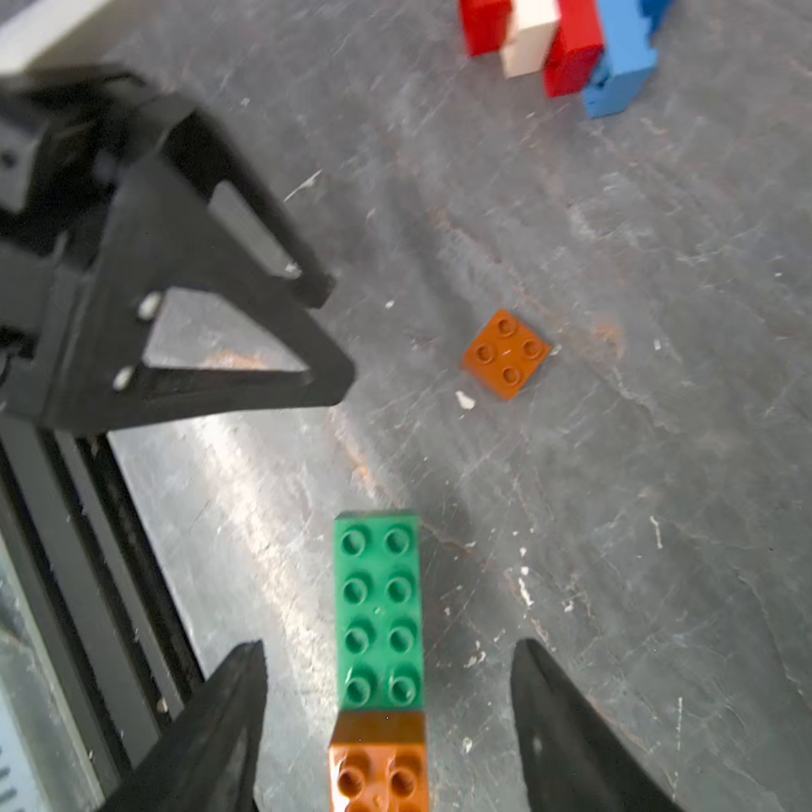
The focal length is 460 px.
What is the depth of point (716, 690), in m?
0.23
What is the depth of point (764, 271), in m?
0.24
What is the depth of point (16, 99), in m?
0.09
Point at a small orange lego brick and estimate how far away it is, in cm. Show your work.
Location: (505, 353)
Opposite edges: (483, 383), (527, 327)
Span in the image = sqrt((527 - 483)**2 + (383 - 327)**2) = 71 px
True span ~ 3.4 cm
Distance from the camera = focal length * true span / span in the image = 460 * 3.4 / 71 = 22.0 cm
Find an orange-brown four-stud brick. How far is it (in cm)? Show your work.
Location: (379, 739)
Opposite edges: (329, 761), (426, 761)
Span in the image = 426 - 329 = 97 px
True span ~ 3.1 cm
Distance from the camera = focal length * true span / span in the image = 460 * 3.1 / 97 = 14.7 cm
